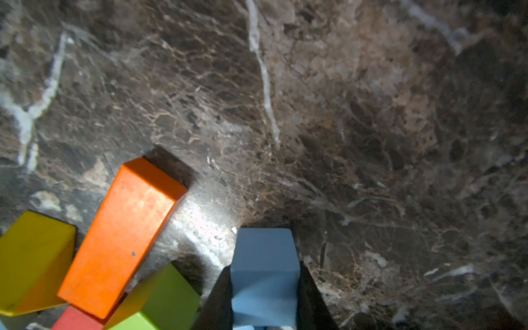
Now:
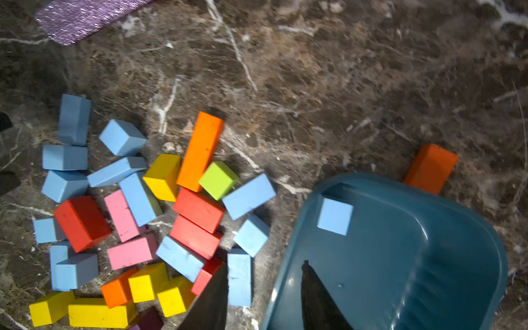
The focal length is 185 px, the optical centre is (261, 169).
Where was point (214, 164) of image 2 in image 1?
[139, 317]
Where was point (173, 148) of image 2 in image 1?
[58, 207]
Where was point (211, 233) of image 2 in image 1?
out of view
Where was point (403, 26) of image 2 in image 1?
out of view
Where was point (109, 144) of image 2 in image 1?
out of view
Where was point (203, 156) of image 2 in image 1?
[124, 262]
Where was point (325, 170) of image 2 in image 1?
[360, 321]
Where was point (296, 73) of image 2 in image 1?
[381, 136]
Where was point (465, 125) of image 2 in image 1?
out of view
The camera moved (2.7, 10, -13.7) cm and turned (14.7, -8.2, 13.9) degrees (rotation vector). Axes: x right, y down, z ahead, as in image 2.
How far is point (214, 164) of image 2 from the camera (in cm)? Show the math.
Same point in image 1: (139, 317)
Lens distortion: small, but non-square pixels can throw off triangulation
Estimated depth ≈ 20.8 cm
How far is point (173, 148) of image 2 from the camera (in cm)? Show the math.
Same point in image 1: (58, 207)
Lens distortion: small
Corrected for the turn = (58, 207) rotated by (-14.7, 8.2, -13.9) degrees = (109, 297)
Parallax in y = 297 - 148 = 149 px
Pixels from centre = 297 - 169 = 128 px
Depth = (focal length × move down - pixels from centre × move ahead) / parallax = (185 × 10 - 128 × (-13.7)) / 149 = (1850 - (-1753.6)) / 149 = 3603.6 / 149 = 24.2 cm
